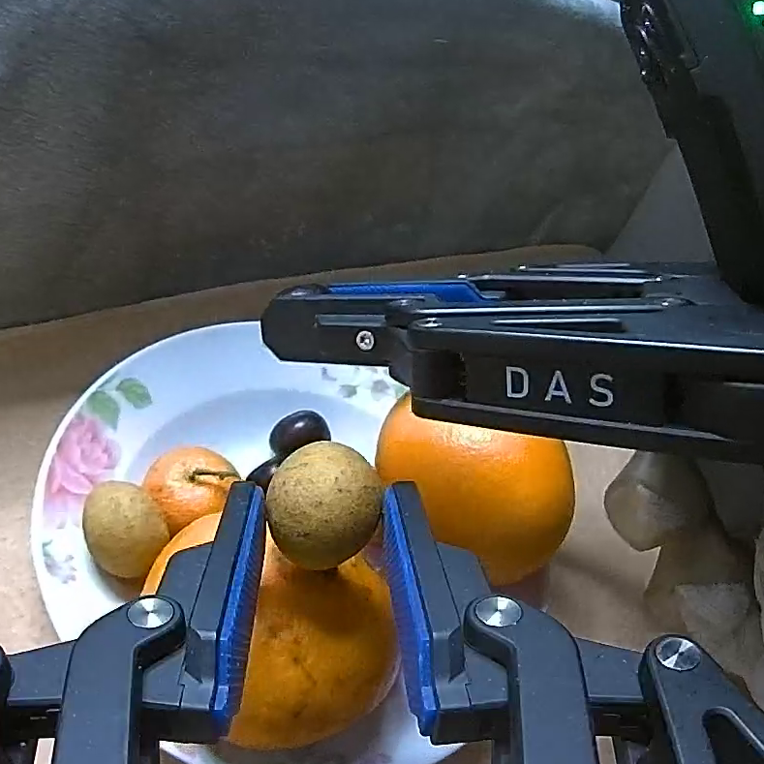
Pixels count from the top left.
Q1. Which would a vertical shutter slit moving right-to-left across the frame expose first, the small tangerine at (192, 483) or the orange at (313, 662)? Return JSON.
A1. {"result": "the orange"}

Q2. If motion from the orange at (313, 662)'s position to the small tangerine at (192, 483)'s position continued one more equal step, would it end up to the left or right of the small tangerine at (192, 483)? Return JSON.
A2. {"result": "left"}

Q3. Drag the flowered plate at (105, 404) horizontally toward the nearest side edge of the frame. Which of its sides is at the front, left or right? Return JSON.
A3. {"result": "left"}

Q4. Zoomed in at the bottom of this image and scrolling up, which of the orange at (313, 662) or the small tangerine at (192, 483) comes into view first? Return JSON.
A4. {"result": "the orange"}

